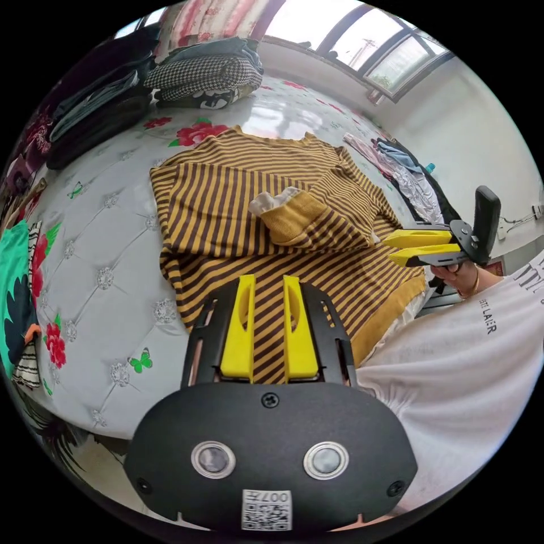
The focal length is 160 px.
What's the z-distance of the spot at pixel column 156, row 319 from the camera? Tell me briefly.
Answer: Looks like 17.4 cm.
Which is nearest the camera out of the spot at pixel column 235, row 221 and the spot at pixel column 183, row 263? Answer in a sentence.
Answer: The closer one is the spot at pixel column 183, row 263.
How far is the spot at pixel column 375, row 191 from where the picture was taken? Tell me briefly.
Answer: About 39.7 cm from the camera.
